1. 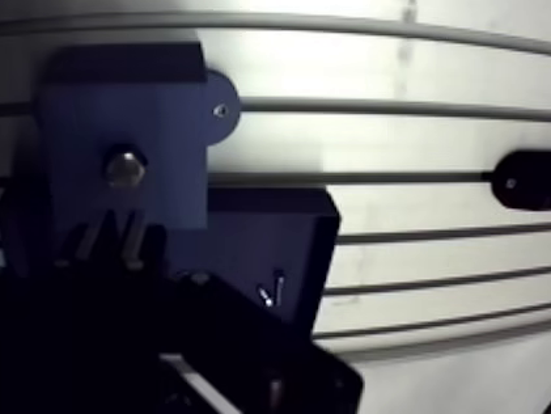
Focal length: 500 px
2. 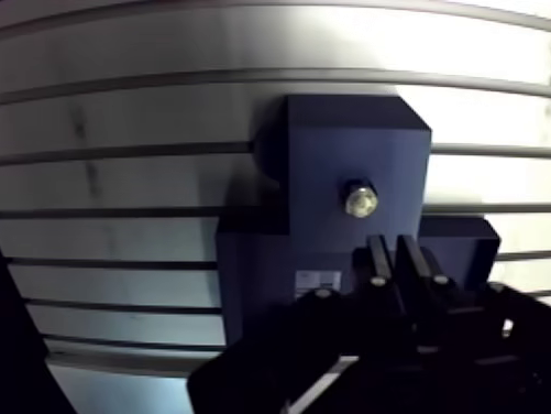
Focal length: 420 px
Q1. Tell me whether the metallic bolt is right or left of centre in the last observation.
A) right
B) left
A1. A) right

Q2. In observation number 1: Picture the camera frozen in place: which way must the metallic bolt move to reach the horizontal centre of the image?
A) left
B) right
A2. B) right

